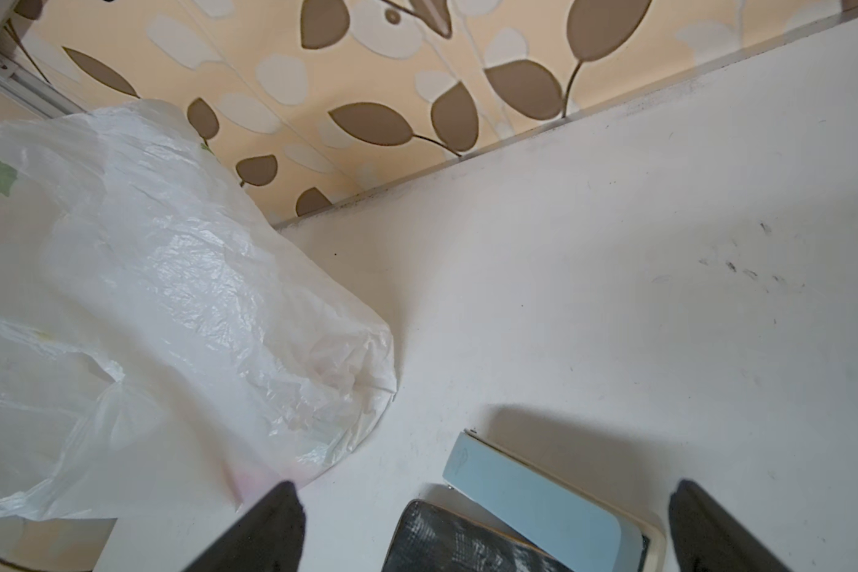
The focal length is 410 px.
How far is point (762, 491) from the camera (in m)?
0.240
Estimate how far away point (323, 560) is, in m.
0.370
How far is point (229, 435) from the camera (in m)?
0.365
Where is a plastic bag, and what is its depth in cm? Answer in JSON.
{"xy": [137, 359], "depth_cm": 32.9}
